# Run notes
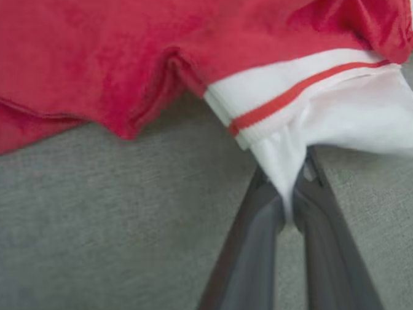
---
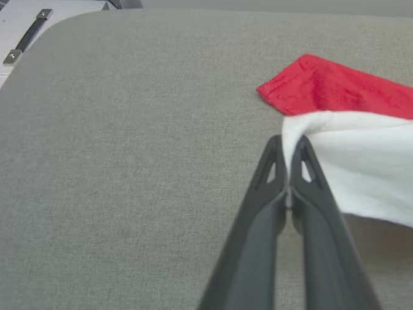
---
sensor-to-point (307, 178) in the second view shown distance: 3.3 inches
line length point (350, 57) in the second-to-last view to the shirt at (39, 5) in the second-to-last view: 5.2 inches
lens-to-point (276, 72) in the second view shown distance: 14.6 inches
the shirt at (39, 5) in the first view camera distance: 4.8 inches
